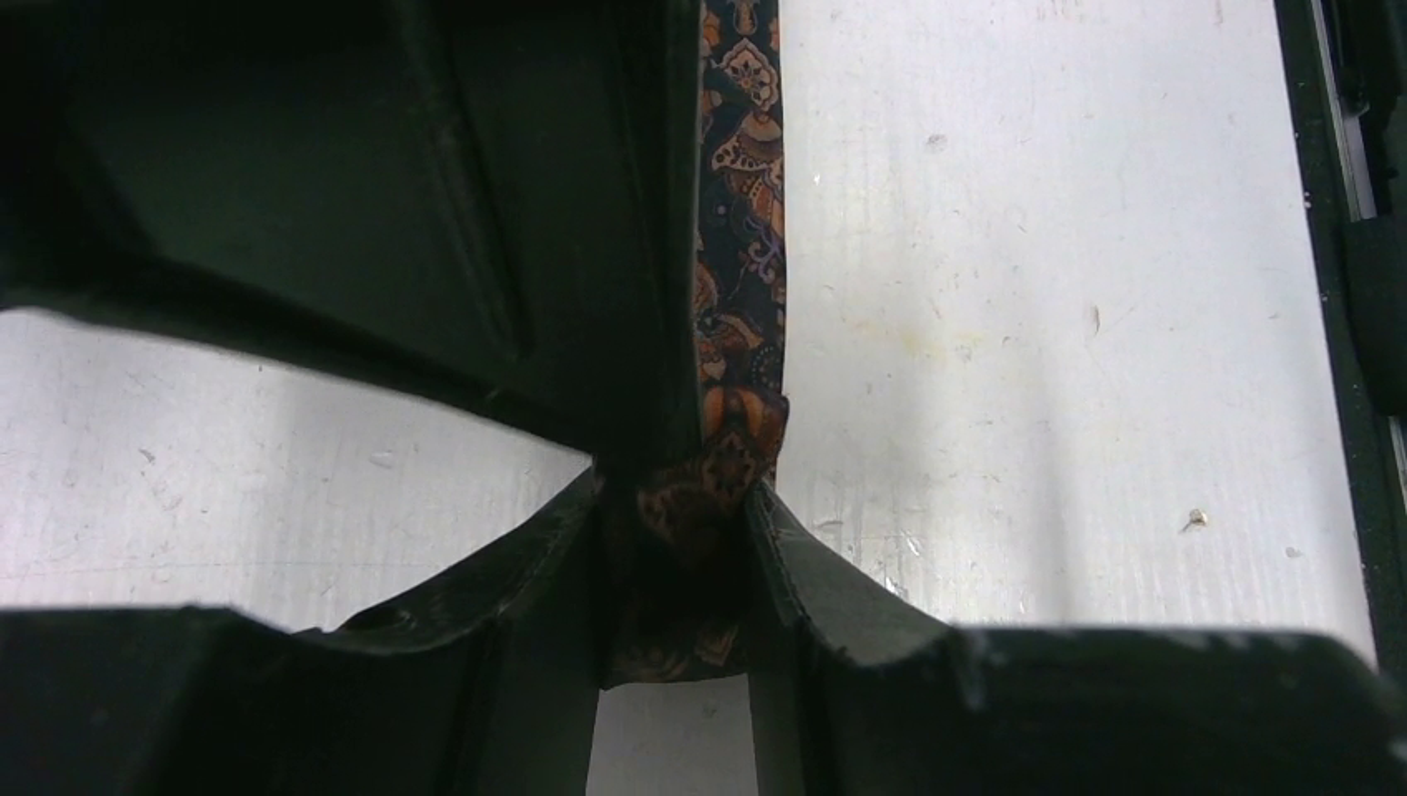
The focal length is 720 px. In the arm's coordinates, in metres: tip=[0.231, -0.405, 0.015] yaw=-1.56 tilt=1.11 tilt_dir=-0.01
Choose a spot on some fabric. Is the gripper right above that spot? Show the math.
Fabric: at (671, 526)
Going straight down, the gripper lands at: (675, 488)
Error right in the picture ≈ -0.001 m
Error up in the picture ≈ -0.009 m
Picture right, in the arm's axes = (cos(yaw), sin(yaw)) = (cos(-1.56), sin(-1.56)) = (0.011, -1.000)
Picture up, in the arm's axes = (-sin(yaw), cos(yaw)) = (1.000, 0.011)
Move = error right · picture right + error up · picture up = -0.001 · (0.011, -1.000) + (-0.009) · (1.000, 0.011) = (-0.009, 0.001) m
New position = tip + move = (0.231, -0.405) + (-0.009, 0.001) = (0.222, -0.404) m
Distance to move = √((-0.009)² + 0.001²) = 0.009 m
Lined up (within 0.02 m)? 0.009 < 0.02, so yes
